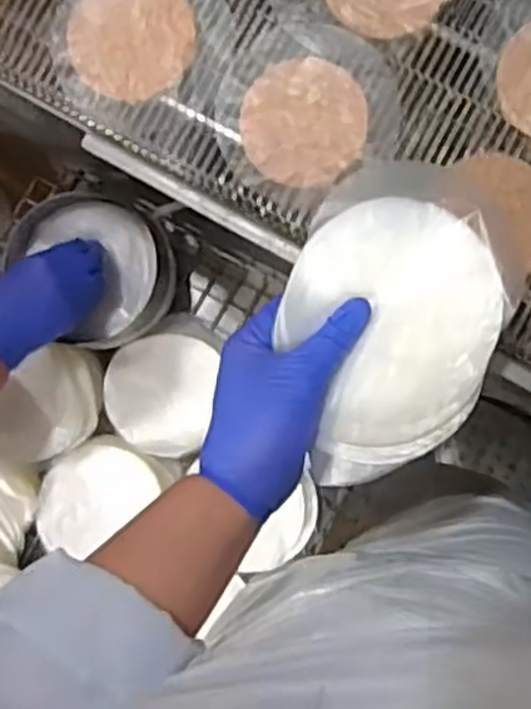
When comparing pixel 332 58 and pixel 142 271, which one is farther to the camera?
pixel 142 271

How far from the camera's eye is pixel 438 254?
1.470ft

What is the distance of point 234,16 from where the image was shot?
53.4 cm

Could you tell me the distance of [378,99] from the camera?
521 mm

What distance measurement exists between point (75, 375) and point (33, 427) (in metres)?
0.064

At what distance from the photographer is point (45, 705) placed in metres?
0.381

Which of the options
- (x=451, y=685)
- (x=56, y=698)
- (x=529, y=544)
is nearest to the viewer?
(x=451, y=685)

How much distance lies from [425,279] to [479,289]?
3.1 cm

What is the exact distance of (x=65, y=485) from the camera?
87.3cm

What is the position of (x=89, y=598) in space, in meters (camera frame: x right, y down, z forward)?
(-0.079, 0.109, 0.405)

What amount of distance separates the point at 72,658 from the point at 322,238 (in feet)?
0.775

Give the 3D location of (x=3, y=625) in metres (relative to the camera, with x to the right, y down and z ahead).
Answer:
(-0.115, 0.118, 0.397)

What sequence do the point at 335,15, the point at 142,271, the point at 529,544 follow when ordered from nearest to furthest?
the point at 335,15 < the point at 529,544 < the point at 142,271

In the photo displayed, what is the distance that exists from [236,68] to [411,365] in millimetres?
239

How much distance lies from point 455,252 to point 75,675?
27.6cm

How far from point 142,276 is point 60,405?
0.484 ft

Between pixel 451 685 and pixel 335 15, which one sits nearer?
pixel 451 685

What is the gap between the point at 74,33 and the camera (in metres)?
0.544

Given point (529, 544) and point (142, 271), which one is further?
point (142, 271)

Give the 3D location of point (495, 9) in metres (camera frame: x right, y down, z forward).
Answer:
(0.154, -0.232, 0.509)

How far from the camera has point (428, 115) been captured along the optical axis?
20.42 inches

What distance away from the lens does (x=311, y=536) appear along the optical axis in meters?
0.858

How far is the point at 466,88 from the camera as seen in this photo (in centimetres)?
51.6
